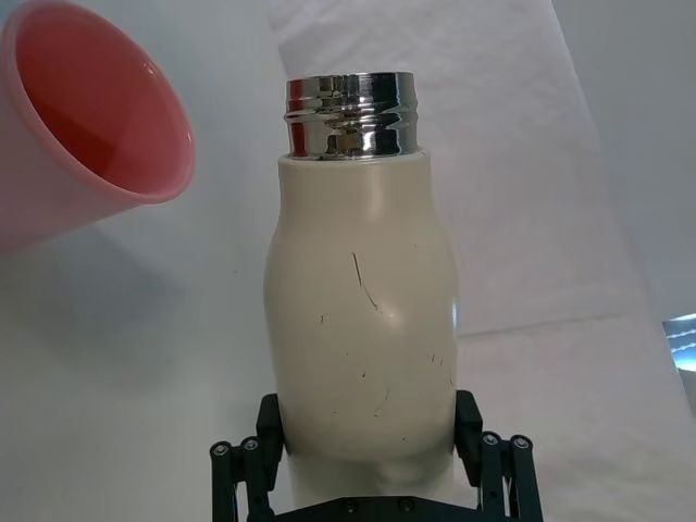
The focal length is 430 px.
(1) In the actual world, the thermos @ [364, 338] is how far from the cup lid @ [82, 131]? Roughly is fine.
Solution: 14 cm.
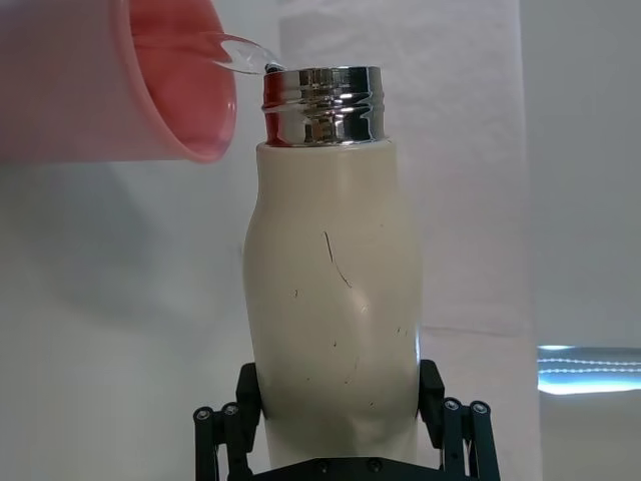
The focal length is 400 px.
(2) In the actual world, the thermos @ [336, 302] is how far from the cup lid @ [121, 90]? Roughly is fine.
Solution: 9 cm.
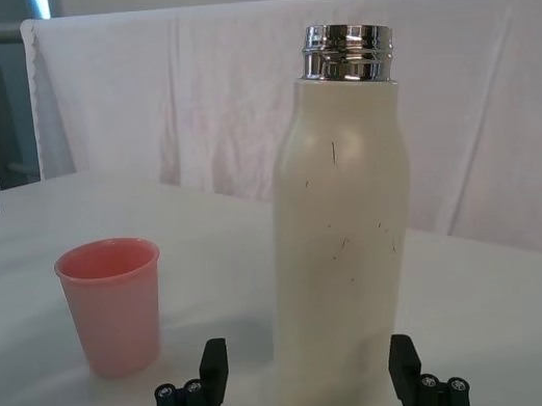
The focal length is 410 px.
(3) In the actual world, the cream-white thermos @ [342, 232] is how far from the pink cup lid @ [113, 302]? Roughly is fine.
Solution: 17 cm.
